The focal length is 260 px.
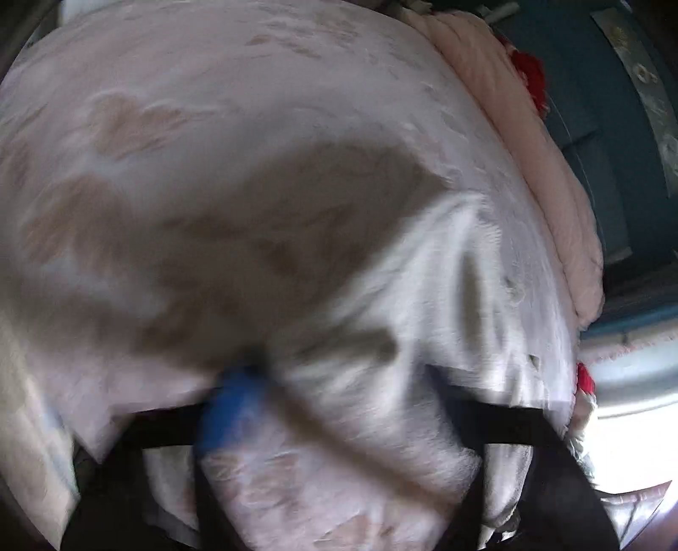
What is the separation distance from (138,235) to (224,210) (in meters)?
0.048

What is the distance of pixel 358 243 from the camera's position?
0.170 meters

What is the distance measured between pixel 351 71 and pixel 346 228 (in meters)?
0.202

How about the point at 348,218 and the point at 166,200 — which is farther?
the point at 348,218

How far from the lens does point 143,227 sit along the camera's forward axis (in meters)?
0.099

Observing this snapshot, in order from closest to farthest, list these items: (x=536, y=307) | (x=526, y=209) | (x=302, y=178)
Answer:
(x=302, y=178), (x=536, y=307), (x=526, y=209)

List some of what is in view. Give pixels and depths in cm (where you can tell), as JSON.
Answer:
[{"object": "rolled pink blanket", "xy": [530, 140], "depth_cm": 61.0}, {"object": "pale pink patterned bed cover", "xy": [212, 106], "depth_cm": 13.1}, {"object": "small white fluffy garment", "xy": [424, 276]}]

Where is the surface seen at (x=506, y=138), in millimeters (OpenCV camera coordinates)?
(567, -459, 640)

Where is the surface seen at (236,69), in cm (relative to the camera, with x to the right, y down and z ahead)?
(-7.8, -16.2, 14.4)

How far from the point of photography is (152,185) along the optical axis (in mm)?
104

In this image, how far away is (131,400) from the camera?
8.0cm

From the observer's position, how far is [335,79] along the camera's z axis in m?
0.202

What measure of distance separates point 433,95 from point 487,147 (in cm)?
20.8

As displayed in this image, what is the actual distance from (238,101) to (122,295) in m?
0.143

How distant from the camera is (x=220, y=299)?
0.115m

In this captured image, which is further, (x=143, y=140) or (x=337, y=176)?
(x=337, y=176)

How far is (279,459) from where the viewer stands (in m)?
0.110

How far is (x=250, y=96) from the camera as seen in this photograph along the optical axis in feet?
0.482
